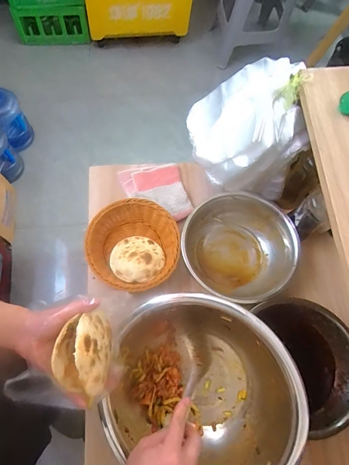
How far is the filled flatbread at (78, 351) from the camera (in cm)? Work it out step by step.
Edge pixels: (95, 309), (74, 393)
Real size ≈ 11.6 cm
Size in the image = √((95 − 74)² + (393 − 309)²) = 87 px
Focal length ≈ 300 px
Depth = focal length × real size / size in the image = 300 × 11.6 / 87 = 40.0 cm
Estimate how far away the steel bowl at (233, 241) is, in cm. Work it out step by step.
Edge pixels: (180, 247), (300, 247)
Real size ≈ 25.6 cm
Size in the image = 300 − 180 = 120 px
Depth = focal length × real size / size in the image = 300 × 25.6 / 120 = 64.0 cm
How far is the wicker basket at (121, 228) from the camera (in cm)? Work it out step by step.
Edge pixels: (84, 244), (180, 244)
Real size ≈ 21.1 cm
Size in the image = 180 − 84 = 96 px
Depth = focal length × real size / size in the image = 300 × 21.1 / 96 = 65.9 cm
